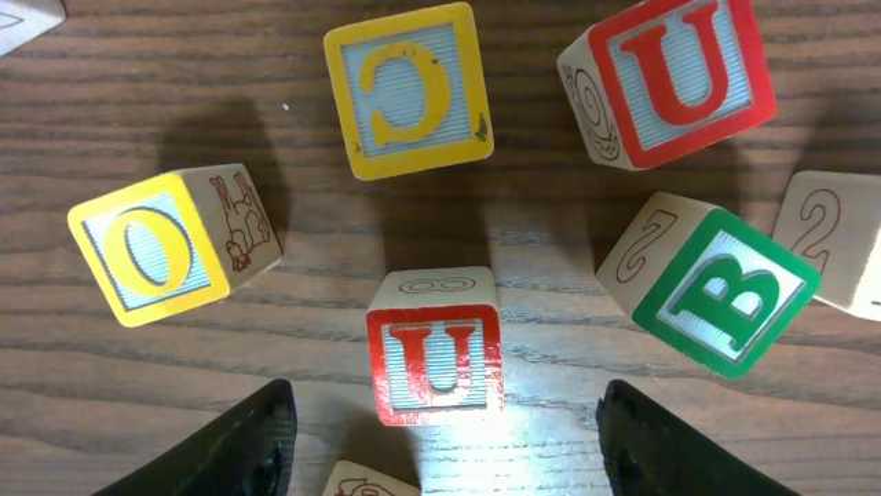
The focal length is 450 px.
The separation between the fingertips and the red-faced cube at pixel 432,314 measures 2cm.
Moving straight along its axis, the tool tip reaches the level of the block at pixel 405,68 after 2cm.
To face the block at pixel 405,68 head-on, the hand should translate 1cm left and 7cm up.
